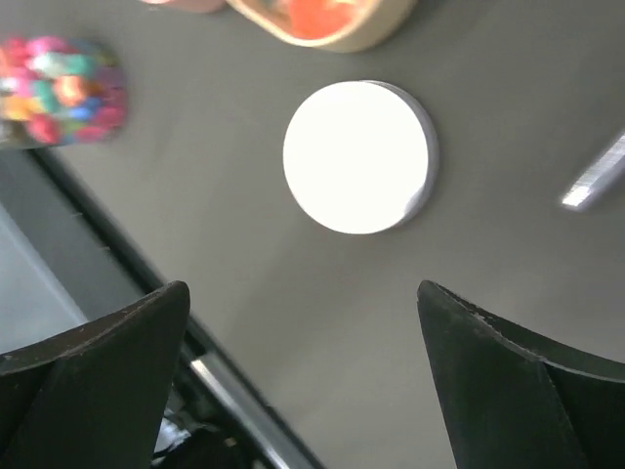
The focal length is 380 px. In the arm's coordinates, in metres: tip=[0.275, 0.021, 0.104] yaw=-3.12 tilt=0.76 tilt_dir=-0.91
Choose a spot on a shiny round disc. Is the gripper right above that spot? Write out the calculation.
Shiny round disc: pixel (361, 155)
Where the gripper would land: (382, 234)
Offset right in the picture ≈ -0.010 m
Offset up in the picture ≈ 0.046 m
Picture right, in the arm's axes = (cos(yaw), sin(yaw)) = (cos(-3.12), sin(-3.12)) = (-1.000, -0.022)
Picture up, in the arm's axes = (-sin(yaw), cos(yaw)) = (0.022, -1.000)
Move = offset right * picture right + offset up * picture up = -0.010 * (-1.000, -0.022) + 0.046 * (0.022, -1.000) = (0.011, -0.046) m
Goal = tip + move = (0.275, 0.021) + (0.011, -0.046) = (0.286, -0.025) m
Distance to move = sqrt(0.011^2 + (-0.046)^2) = 0.047 m
Lined up (within 0.02 m)? 0.047 >= 0.02, so no
